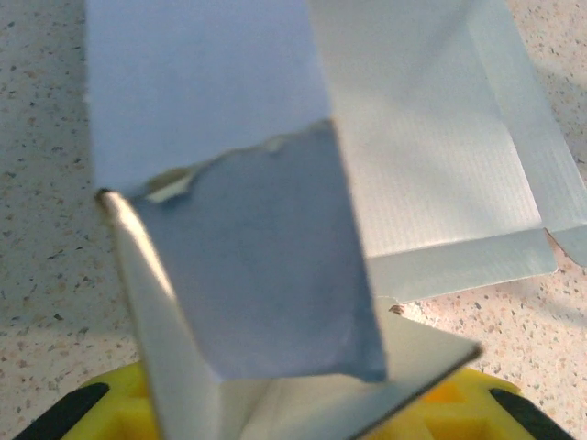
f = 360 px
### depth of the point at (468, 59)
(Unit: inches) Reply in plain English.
The depth of the point at (468, 59) is 9.3 inches.

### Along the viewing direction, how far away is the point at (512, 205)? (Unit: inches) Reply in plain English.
From the viewpoint of this photo, the point at (512, 205) is 8.2 inches away.

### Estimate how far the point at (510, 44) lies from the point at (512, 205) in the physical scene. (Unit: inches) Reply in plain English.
A straight line from the point at (512, 205) to the point at (510, 44) would be 4.9 inches long.

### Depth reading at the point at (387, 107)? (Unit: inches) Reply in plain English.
The distance between the lens and the point at (387, 107) is 8.3 inches.

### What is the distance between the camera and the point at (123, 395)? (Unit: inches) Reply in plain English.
The estimated depth of the point at (123, 395) from the camera is 2.4 inches.

